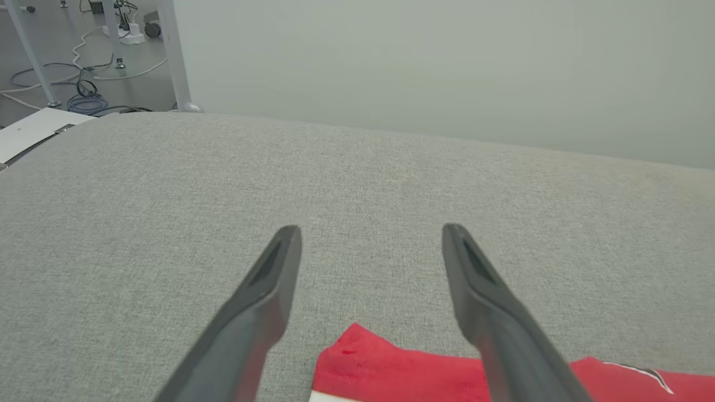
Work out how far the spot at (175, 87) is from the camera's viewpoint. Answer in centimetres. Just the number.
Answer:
66.6
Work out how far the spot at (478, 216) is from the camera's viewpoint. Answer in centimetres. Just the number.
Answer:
30.9
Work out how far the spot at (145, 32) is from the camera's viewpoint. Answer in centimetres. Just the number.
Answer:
172.1
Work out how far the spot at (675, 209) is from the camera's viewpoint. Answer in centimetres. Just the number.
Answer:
35.9
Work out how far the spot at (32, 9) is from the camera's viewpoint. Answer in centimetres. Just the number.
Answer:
192.8
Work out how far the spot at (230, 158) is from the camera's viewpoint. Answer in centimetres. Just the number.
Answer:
35.0
